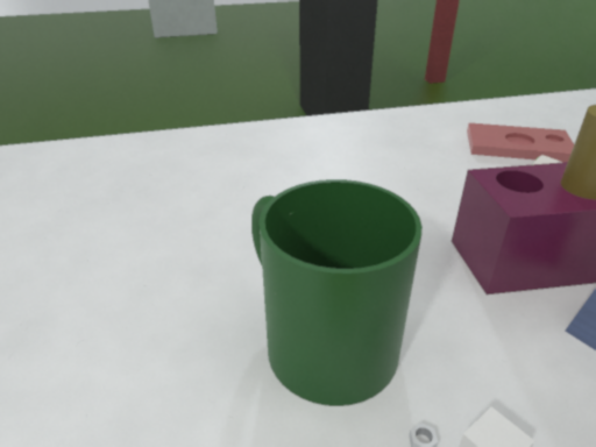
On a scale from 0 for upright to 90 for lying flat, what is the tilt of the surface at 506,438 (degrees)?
90

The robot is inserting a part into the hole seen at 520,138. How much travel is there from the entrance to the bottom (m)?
0.005

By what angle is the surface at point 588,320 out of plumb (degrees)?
40

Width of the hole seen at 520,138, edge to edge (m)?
0.031

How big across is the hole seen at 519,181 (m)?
0.032

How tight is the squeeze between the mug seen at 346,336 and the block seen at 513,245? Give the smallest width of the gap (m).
0.082

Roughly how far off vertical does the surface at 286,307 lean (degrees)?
0

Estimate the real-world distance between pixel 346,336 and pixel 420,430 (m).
0.070

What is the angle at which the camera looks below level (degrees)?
35

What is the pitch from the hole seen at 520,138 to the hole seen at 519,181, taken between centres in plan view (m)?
0.209

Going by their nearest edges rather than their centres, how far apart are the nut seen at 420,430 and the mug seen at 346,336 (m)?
0.029

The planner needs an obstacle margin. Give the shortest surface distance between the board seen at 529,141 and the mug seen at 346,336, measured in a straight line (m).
0.274

